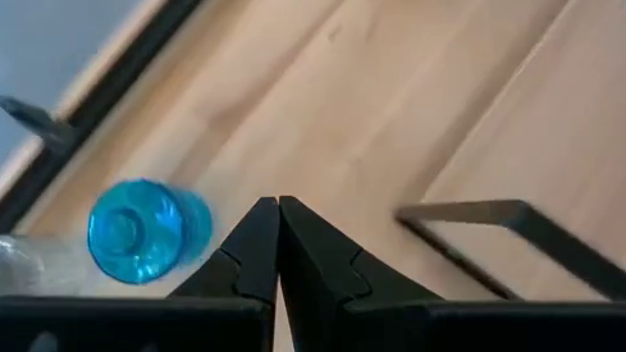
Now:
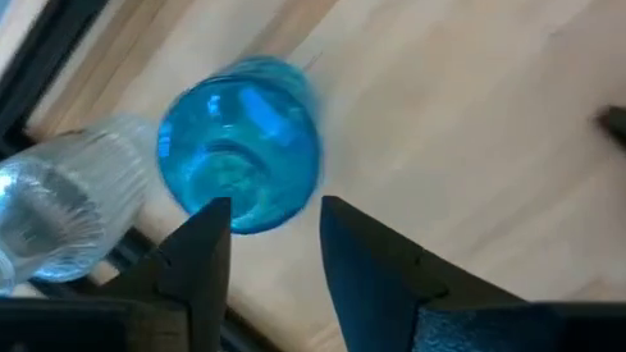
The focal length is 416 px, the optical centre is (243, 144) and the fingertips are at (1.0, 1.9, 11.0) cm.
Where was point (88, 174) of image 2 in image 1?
[44, 251]
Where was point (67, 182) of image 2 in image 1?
[28, 254]
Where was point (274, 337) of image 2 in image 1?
out of view
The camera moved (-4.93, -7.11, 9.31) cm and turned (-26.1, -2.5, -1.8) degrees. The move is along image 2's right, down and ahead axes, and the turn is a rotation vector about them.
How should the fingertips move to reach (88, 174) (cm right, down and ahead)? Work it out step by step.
Same point in image 1: (44, 251)
Lens distortion: small
Without the rotation = (44, 251) rotated by (26.1, 2.5, 1.8) degrees = (67, 52)
Shift in y = 52 − 174 = -122 px
Pixels from centre = 52 − 144 = -92 px
Depth = (focal length × move down − pixels from centre × move ahead) / shift = (416 × (-7.11) − (-92) × 9.31) / (-122) = (-2957.76 − (-856.52)) / (-122) = -2101.24 / (-122) = 17.2 cm
Right of the camera = (x − centre x) × depth / focal length = (88 − 243) × 17.2 / 416 = -6.4 cm
Down from the camera = (y − centre y) × depth / focal length = (174 − 144) × 17.2 / 416 = 1.2 cm
Offset = (right, down, depth) − fingertips = (-6.4, 1.2, 17.2) − (1.0, 1.9, 11.0) = (-7.4, -0.7, 6.2) cm
Between the fingers? no
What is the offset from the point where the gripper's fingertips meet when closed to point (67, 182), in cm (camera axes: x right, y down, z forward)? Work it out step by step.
Same point in image 1: (28, 254)
Lens distortion: small
Without the rotation = (28, 254) rotated by (26.1, 2.5, 1.8) degrees = (53, 54)
Shift in y = 54 − 182 = -128 px
Pixels from centre = 54 − 144 = -90 px
Depth = (focal length × move down − pixels from centre × move ahead) / shift = (416 × (-7.11) − (-90) × 9.31) / (-128) = (-2957.76 − (-837.9)) / (-128) = -2119.86 / (-128) = 16.6 cm
Right of the camera = (x − centre x) × depth / focal length = (67 − 243) × 16.6 / 416 = -7.0 cm
Down from the camera = (y − centre y) × depth / focal length = (182 − 144) × 16.6 / 416 = 1.5 cm
Offset = (right, down, depth) − fingertips = (-7.0, 1.5, 16.6) − (1.0, 1.9, 11.0) = (-8.0, -0.4, 5.6) cm
Between the fingers? no
